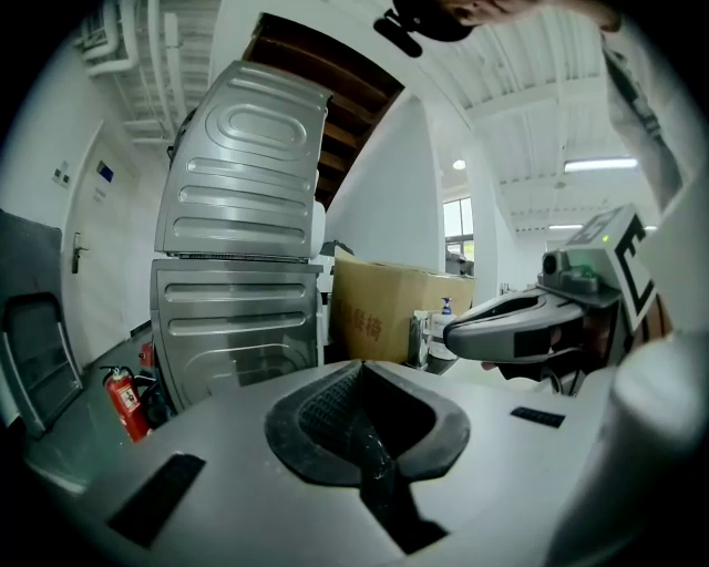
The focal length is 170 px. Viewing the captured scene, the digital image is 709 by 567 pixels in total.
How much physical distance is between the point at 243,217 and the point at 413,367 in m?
0.648

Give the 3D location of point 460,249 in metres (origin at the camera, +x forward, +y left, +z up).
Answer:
(5.955, -4.058, 1.277)

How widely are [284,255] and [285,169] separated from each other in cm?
28.6

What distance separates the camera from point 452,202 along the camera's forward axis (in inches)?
233.36

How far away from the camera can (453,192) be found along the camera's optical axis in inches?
192.21

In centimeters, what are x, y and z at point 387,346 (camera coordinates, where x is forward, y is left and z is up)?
(56.5, -10.4, -22.8)

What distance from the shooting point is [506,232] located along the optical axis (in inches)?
155.04

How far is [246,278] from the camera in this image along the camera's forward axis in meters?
0.425

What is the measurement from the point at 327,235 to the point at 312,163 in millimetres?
1539

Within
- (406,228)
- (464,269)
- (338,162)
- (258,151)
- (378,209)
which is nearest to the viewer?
(258,151)

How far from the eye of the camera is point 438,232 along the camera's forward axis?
0.974 m

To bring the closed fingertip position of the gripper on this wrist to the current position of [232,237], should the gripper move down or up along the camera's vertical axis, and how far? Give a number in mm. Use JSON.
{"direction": "up", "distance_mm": 176}

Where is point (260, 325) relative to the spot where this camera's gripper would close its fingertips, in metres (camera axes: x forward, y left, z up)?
(0.345, 0.300, -0.077)

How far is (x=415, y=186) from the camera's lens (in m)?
1.074

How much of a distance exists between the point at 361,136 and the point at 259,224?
1.562m

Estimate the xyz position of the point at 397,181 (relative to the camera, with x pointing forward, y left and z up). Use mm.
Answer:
(1197, -315, 806)

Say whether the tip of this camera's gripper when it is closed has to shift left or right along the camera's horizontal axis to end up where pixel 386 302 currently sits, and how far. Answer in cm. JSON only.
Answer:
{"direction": "right", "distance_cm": 9.1}

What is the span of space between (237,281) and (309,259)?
237 millimetres

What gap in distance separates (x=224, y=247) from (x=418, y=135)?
147.8cm

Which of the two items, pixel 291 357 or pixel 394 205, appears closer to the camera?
pixel 291 357

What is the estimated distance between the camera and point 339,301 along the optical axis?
807 millimetres

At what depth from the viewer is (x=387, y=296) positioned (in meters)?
0.569

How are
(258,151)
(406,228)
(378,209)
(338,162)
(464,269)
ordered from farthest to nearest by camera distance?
1. (464,269)
2. (338,162)
3. (378,209)
4. (406,228)
5. (258,151)

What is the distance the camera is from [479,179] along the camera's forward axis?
135.9 centimetres

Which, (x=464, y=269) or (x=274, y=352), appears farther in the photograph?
(x=464, y=269)

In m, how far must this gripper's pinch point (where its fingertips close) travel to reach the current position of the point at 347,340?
0.701

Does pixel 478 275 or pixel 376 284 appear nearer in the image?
pixel 376 284
